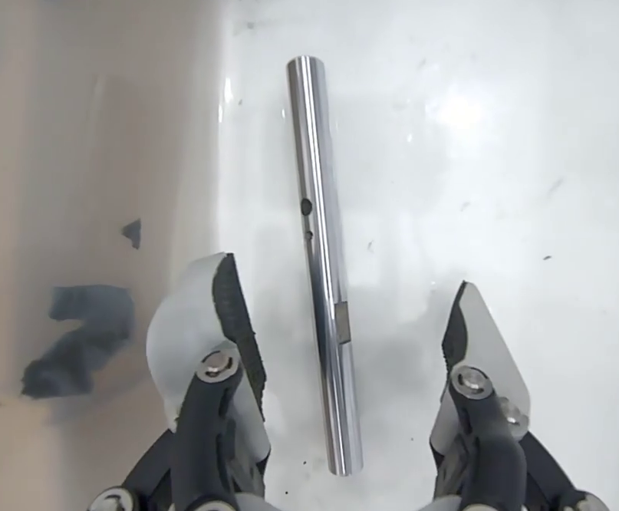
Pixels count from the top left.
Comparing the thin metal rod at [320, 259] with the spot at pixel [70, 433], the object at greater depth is the thin metal rod at [320, 259].
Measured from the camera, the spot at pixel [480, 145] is 128 mm away.
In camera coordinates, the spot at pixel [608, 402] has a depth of 118 mm.
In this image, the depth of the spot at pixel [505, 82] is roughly 125 mm.
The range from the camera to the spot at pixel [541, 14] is 121 mm.
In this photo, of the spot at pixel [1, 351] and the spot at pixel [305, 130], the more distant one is the spot at pixel [305, 130].
